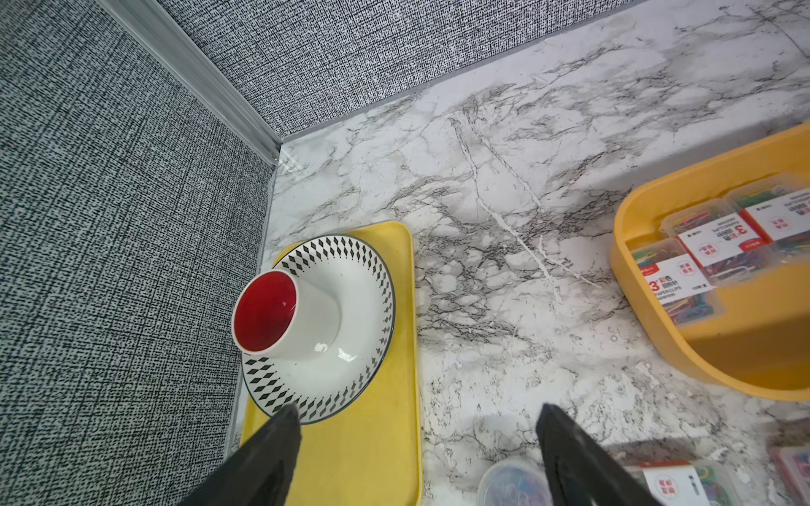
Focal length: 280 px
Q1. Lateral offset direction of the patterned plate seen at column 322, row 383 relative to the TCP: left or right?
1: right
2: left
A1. 2: left

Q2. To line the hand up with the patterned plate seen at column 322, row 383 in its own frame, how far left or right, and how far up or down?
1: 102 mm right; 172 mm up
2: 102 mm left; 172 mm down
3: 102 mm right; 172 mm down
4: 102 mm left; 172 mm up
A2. 2: 102 mm left; 172 mm down

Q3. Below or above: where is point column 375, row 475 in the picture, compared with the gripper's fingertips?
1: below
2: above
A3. 1: below

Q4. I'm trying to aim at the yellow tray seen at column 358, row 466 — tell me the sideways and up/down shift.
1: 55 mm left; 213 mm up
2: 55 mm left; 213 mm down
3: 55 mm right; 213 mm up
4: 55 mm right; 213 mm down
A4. 2: 55 mm left; 213 mm down

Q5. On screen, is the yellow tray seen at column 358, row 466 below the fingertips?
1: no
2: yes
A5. 2: yes

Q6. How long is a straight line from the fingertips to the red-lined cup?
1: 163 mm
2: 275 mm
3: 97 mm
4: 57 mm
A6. 2: 275 mm

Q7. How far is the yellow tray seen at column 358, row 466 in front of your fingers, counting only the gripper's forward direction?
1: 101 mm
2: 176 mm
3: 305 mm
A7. 1: 101 mm

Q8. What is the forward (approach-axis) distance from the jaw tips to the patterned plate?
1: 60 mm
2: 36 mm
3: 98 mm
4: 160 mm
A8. 4: 160 mm

